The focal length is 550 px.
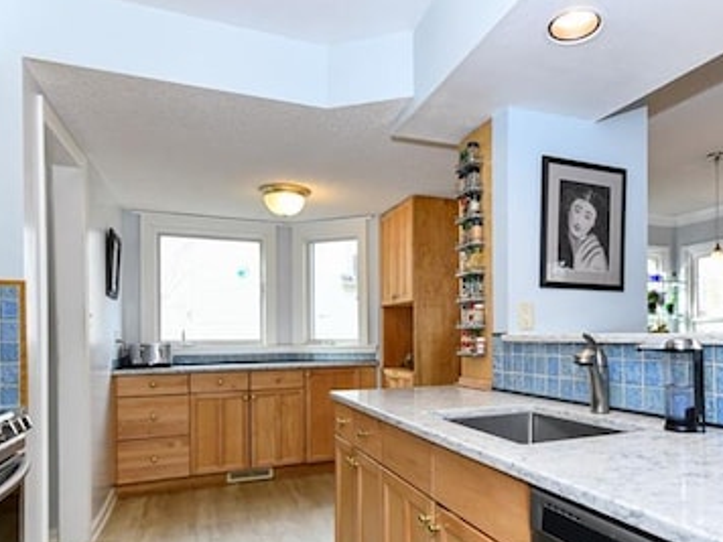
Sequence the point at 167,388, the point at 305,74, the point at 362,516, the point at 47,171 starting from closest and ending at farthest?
the point at 362,516 → the point at 305,74 → the point at 47,171 → the point at 167,388

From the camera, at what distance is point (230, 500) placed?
385 cm

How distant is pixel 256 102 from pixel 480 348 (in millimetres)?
1451

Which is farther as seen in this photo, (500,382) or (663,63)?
(500,382)

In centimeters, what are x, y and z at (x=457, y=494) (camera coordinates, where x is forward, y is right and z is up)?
(128, 24, -55)

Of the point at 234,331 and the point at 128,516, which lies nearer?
the point at 128,516

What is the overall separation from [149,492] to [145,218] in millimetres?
2155

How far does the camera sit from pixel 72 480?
3057 millimetres

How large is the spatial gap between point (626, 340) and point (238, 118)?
200 centimetres

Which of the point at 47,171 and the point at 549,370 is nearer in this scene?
the point at 549,370

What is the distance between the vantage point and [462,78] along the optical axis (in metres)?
2.06

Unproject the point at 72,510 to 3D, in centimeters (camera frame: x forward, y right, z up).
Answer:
(304, -148, -126)

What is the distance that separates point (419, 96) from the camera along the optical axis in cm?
235

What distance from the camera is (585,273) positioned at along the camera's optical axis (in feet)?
7.66

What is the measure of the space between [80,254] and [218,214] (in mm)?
1878

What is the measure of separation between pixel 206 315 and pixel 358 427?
10.4 feet

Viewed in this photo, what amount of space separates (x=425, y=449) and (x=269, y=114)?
70.3 inches

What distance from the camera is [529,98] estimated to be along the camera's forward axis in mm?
2201

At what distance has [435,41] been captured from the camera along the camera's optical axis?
2161 millimetres

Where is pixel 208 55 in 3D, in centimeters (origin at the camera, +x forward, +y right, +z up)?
(245, -59, 86)

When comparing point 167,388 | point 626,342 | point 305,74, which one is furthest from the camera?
point 167,388

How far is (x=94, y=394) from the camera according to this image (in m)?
3.30

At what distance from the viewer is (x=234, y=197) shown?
435cm
